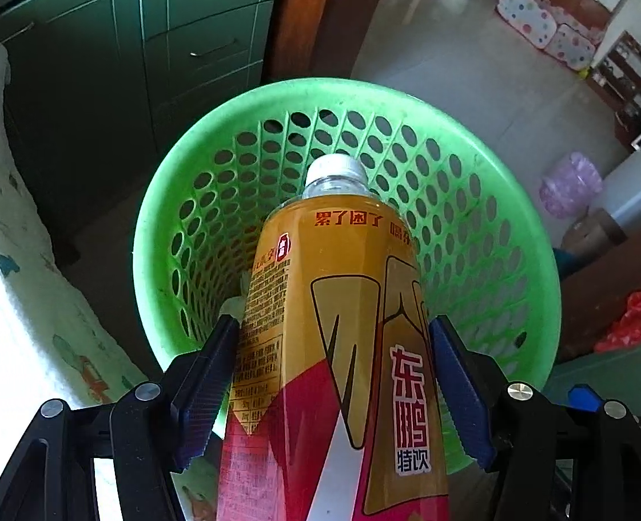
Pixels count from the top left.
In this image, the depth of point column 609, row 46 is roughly 84.2 inches.
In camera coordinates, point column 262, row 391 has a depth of 3.7 inches.
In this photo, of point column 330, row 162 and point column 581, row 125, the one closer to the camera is point column 330, row 162.
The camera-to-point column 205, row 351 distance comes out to 3.8 inches.
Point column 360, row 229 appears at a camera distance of 4.4 inches.
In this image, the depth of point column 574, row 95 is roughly 85.8 inches.
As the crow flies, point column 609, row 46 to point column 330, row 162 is 160.1 inches.
